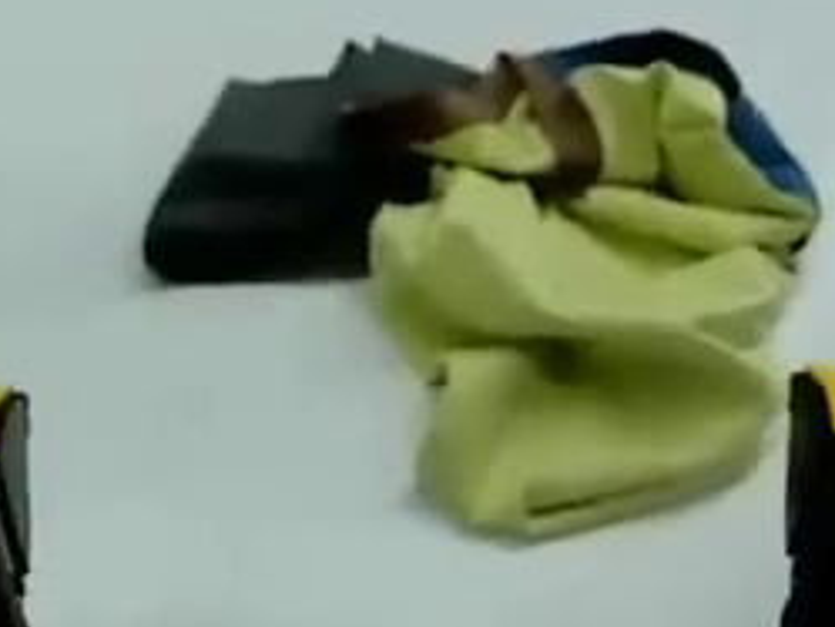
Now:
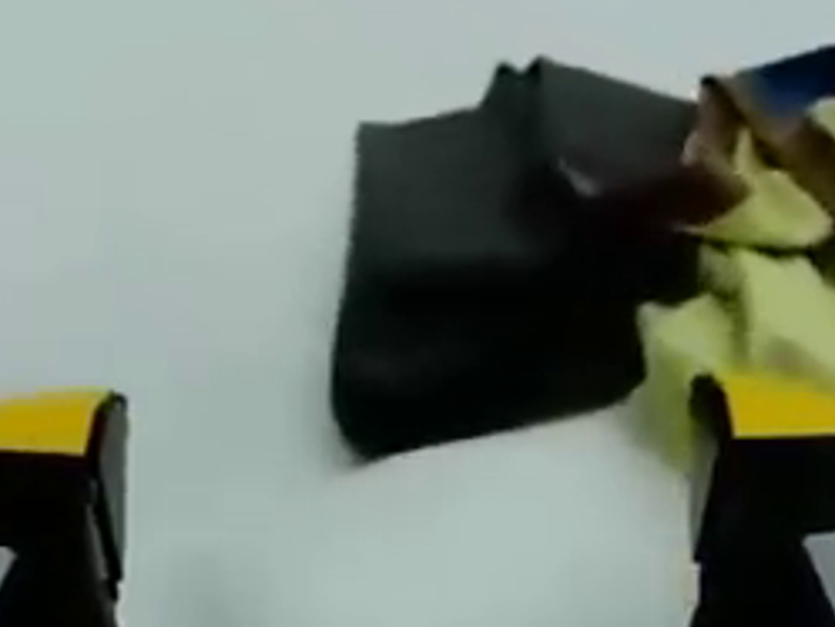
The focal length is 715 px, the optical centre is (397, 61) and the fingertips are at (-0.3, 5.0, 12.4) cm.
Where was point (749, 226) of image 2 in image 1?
[472, 149]
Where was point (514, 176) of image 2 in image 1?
[325, 113]
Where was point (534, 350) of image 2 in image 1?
[314, 231]
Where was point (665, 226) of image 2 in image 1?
[404, 144]
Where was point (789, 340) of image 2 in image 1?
[471, 232]
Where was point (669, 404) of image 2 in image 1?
[383, 275]
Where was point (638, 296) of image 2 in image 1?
[385, 198]
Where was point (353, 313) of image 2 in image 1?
[174, 185]
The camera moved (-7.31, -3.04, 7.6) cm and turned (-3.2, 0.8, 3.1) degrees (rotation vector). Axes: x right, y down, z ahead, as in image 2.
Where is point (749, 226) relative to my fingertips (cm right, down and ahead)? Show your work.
In image 1: (472, 149)
Lens distortion: too large to triangulate
Estimated depth ≈ 17.9 cm
Right of the camera ≈ 9.9 cm
Down from the camera ≈ 4.6 cm
From the fingertips = (right, down, depth) - fingertips = (9.9, 4.6, 17.9) - (-0.3, 5.0, 12.4) = (10.2, -0.4, 5.5) cm
Between the fingers? no
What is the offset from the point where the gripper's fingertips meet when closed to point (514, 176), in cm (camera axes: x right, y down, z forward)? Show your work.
In image 1: (325, 113)
Lens distortion: small
Without the rotation = (325, 113) rotated by (3.2, -0.8, -3.1) degrees = (317, 77)
Parallax in x = 317 - 514 = -197 px
Pixels from centre = 317 - 397 = -80 px
Depth = (focal length × move right - pixels from centre × move ahead) / parallax = (715 × (-7.31) - (-80) × 7.6) / (-197) = (-5226.65 - (-608)) / (-197) = -4618.65 / (-197) = 23.4 cm
Right of the camera = (x - centre x) × depth / focal length = (514 - 397) × 23.4 / 715 = 3.8 cm
Down from the camera = (y - centre y) × depth / focal length = (176 - 61) × 23.4 / 715 = 3.8 cm
From the fingertips = (right, down, depth) - fingertips = (3.8, 3.8, 23.4) - (-0.3, 5.0, 12.4) = (4.1, -1.2, 11.0) cm
Between the fingers? no
